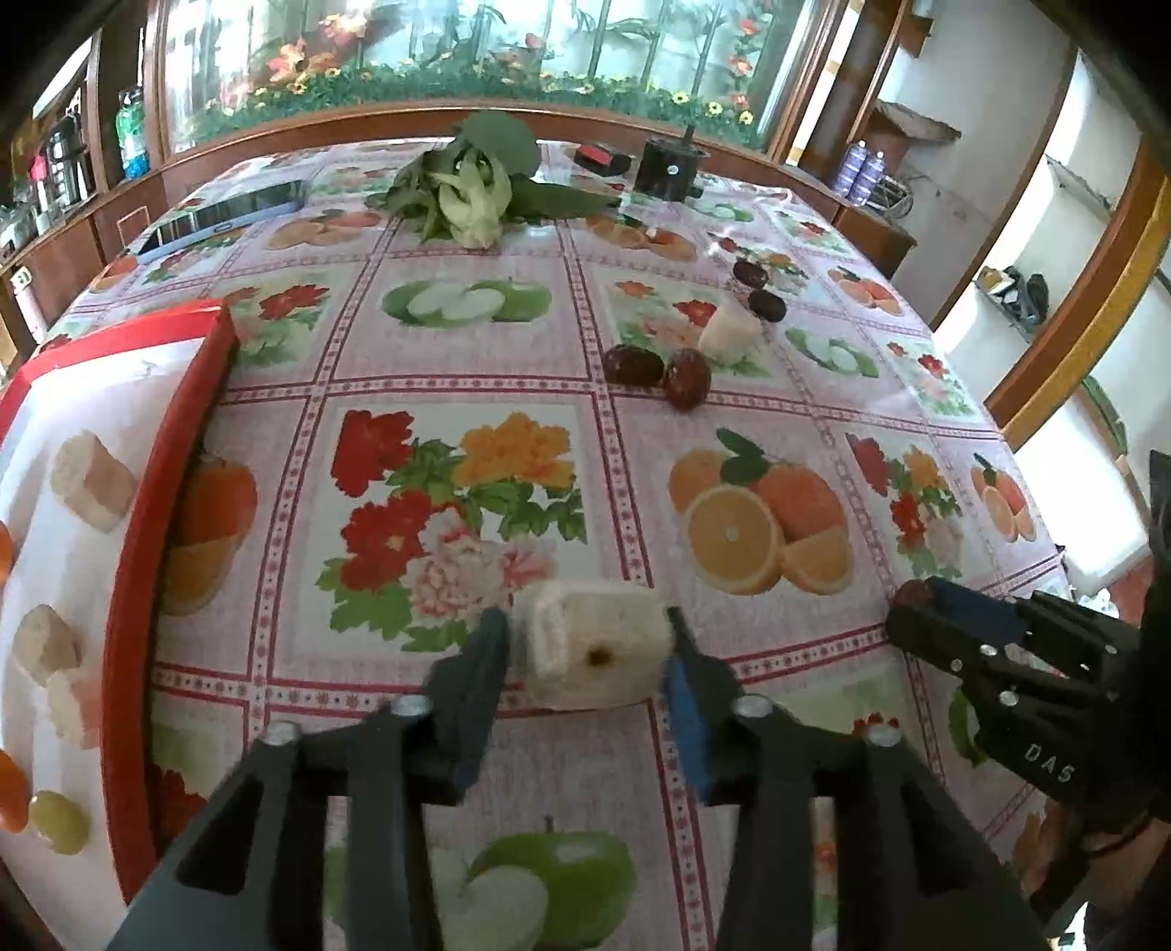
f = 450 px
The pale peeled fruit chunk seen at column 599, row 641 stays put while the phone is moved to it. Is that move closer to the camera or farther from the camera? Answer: closer
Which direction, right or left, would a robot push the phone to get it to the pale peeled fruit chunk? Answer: right
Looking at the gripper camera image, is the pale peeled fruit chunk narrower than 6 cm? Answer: yep
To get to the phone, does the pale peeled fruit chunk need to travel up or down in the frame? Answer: up
